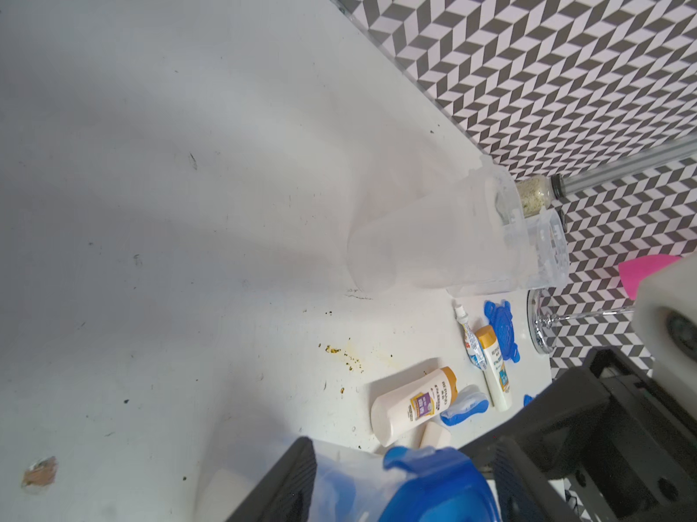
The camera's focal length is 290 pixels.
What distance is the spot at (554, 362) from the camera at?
Around 67.4 cm.
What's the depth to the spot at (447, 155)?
It's 48.2 cm away.
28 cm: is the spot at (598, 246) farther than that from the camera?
Yes.
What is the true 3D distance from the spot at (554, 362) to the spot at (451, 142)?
Estimated: 58.2 cm.
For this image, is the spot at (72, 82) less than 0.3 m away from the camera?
Yes.
